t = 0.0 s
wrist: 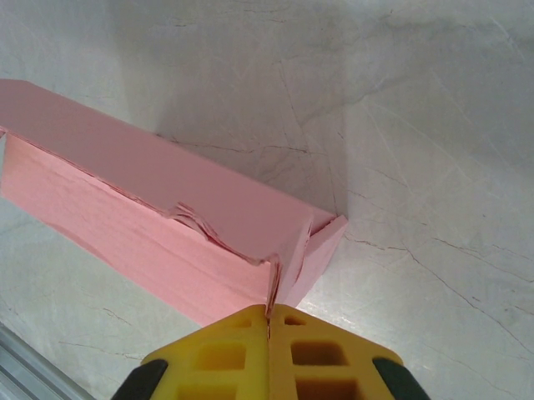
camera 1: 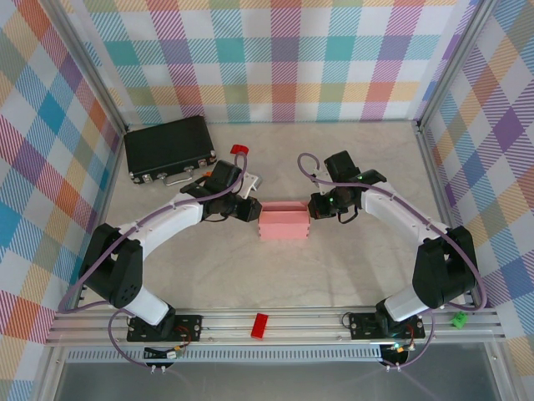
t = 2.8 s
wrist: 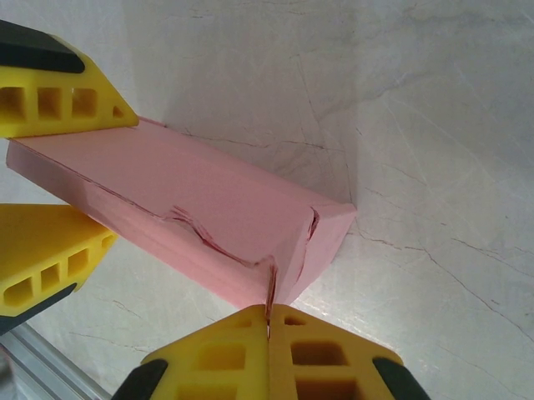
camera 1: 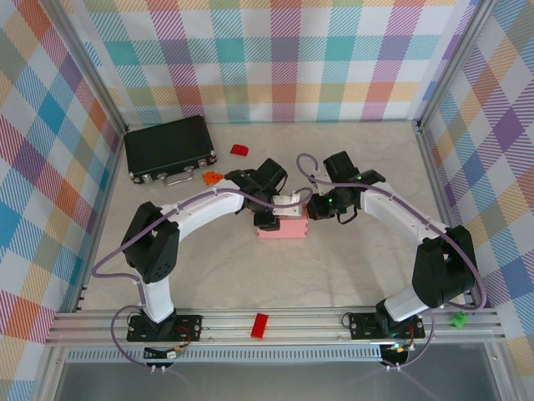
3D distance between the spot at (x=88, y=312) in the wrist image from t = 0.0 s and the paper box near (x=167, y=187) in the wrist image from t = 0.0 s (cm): 25
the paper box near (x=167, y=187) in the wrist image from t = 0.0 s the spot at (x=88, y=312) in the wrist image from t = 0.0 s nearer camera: paper box near (x=167, y=187) in the wrist image from t = 0.0 s
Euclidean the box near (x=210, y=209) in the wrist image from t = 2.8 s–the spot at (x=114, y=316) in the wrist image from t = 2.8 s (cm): 23
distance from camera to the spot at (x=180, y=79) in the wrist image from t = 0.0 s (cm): 23
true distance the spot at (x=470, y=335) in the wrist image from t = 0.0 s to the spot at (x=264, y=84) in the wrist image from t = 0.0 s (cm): 19
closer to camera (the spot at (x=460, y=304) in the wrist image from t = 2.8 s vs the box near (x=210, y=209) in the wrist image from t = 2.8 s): box near (x=210, y=209) in the wrist image from t = 2.8 s
